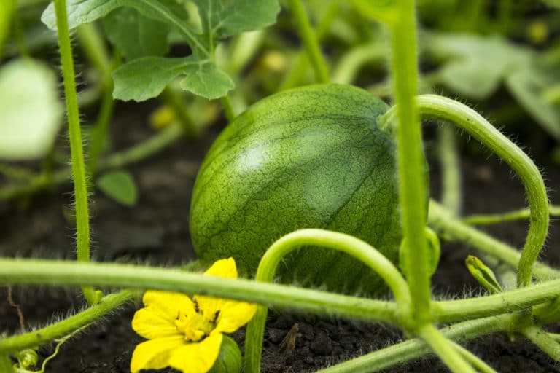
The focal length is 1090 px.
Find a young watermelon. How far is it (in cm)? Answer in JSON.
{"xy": [301, 185], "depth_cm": 38.5}
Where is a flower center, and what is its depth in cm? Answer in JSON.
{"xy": [195, 323], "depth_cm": 35.0}
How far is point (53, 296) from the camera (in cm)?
47.6
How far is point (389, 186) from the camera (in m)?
0.388
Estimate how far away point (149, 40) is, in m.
0.430
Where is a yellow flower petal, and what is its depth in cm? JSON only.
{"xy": [167, 304], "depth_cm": 35.6}
